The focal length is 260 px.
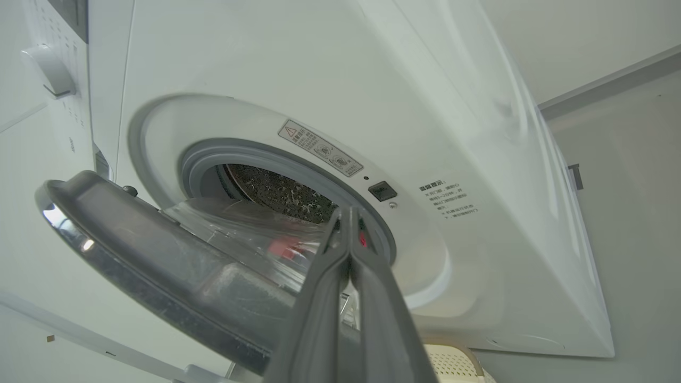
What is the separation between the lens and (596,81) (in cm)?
52.6

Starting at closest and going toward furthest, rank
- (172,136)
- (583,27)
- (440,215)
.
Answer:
(440,215) < (172,136) < (583,27)

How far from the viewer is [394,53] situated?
144 mm

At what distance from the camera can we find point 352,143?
0.618 feet

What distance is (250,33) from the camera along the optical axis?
158 mm

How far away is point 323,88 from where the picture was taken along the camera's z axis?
169mm

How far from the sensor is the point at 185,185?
0.346 m

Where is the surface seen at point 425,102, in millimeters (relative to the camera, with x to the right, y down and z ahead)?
(51, -64, 153)

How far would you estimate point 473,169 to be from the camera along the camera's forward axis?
0.169 meters

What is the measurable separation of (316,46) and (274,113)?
68mm

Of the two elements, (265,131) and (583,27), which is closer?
(265,131)

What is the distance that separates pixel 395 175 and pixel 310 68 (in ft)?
0.300

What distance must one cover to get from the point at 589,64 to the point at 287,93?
67.7 cm

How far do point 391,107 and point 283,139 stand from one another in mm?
104

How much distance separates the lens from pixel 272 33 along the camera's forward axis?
15.4 centimetres

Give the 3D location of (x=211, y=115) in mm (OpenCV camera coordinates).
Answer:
(-116, -87, 236)

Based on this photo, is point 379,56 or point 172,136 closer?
point 379,56

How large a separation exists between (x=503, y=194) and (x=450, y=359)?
0.315 meters

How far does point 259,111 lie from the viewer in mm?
210

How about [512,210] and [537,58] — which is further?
[537,58]

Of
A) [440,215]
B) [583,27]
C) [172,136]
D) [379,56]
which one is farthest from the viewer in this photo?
[583,27]

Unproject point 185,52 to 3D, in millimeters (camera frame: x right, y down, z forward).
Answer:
(-110, -113, 183)

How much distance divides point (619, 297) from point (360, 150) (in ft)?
1.652
